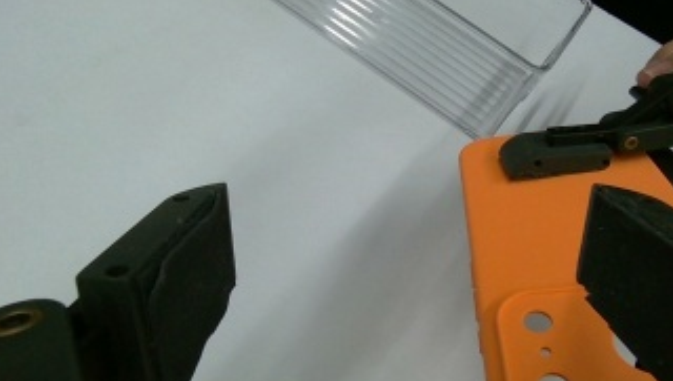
> Which one is farther, camera-wise: the surface at (x=371, y=285) or the orange phone case at (x=562, y=306)?
The surface at (x=371, y=285)
> What's the straight distance from the surface at (x=137, y=81) over to the orange phone case at (x=562, y=306) in cm?
26.9 centimetres
> which is deeper the surface at (x=434, y=234) or the surface at (x=371, y=369)
The surface at (x=434, y=234)
> For this image, is the camera closer to the surface at (x=577, y=367) or not, when compared with the surface at (x=650, y=251)?
No
